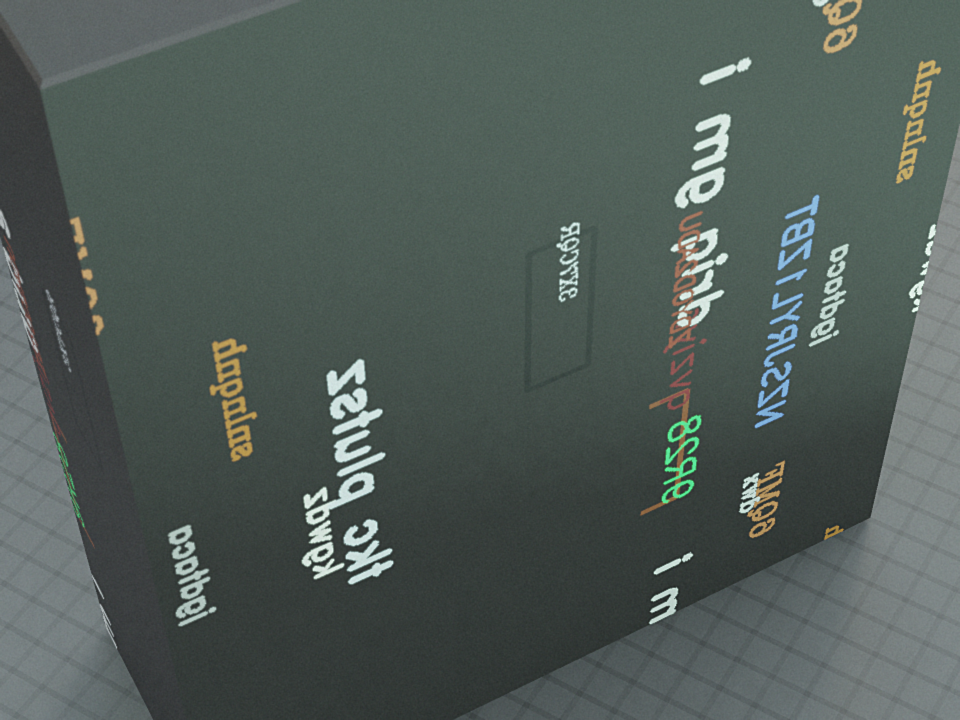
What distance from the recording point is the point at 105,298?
0.283 m

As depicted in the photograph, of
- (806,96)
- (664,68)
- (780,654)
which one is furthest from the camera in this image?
(780,654)

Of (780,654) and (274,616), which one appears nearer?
(274,616)

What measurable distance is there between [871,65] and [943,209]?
0.194 meters

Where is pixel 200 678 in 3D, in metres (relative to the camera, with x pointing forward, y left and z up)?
(0.360, 0.052, -0.059)

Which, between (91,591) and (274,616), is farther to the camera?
(91,591)

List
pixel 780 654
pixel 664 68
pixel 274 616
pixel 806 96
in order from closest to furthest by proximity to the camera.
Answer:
pixel 664 68 → pixel 806 96 → pixel 274 616 → pixel 780 654

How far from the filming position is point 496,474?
0.364 m

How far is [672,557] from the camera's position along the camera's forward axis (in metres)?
0.418

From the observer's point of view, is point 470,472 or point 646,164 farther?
point 470,472

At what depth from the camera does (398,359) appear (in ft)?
1.071

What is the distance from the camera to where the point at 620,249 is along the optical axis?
1.105ft

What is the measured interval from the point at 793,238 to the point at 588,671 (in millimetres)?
117

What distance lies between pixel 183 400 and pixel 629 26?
0.298ft

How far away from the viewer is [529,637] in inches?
16.16

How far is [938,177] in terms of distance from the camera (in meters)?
0.372

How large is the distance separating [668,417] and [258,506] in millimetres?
89

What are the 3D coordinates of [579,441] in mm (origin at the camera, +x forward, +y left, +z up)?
(370, -19, -16)

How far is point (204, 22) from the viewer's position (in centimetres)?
26.0

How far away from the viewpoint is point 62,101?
255 mm

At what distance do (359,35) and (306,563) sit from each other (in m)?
0.115

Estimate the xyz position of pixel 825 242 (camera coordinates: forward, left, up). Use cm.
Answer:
(36.7, -6.5, 2.2)

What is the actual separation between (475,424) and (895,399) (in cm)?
11.5
